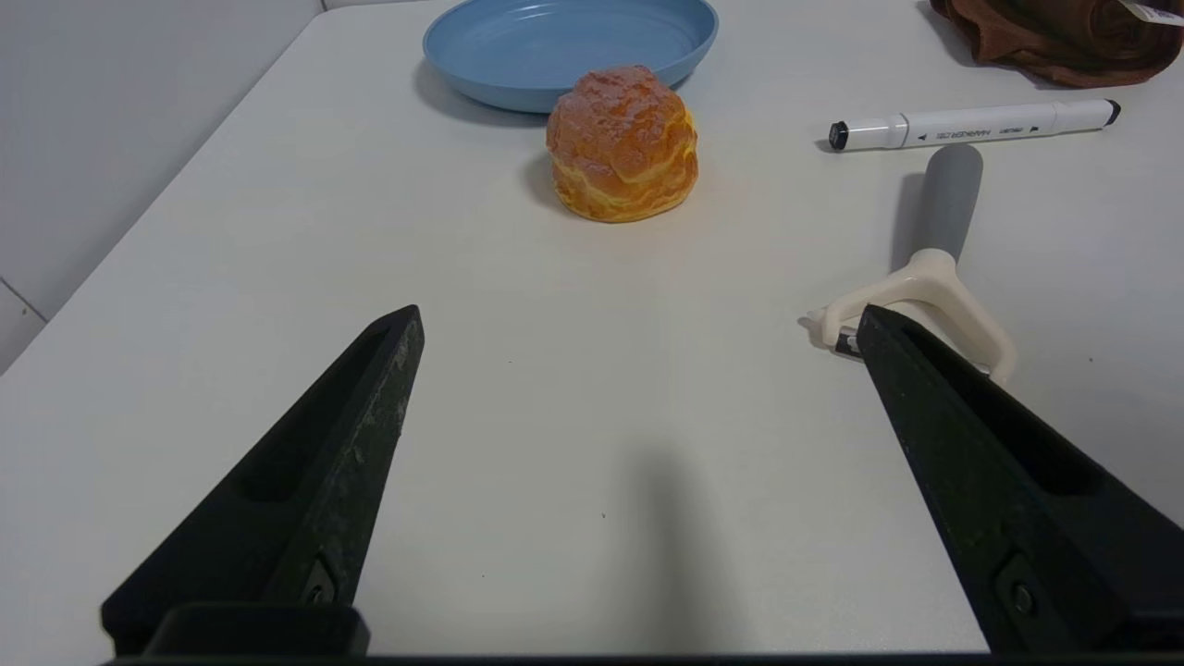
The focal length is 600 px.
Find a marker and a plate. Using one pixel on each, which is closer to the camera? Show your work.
Marker: at (931, 128), depth ≈ 31.1 cm
Plate: at (511, 49), depth ≈ 44.0 cm
Compare the depths: 31.1 < 44.0
Closer: marker
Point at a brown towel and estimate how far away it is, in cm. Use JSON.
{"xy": [1079, 43], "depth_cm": 35.6}
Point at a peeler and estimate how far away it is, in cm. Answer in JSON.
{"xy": [927, 283], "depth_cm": 23.1}
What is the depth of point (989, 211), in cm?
27.9
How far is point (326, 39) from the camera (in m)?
0.50
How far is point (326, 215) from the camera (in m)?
0.31
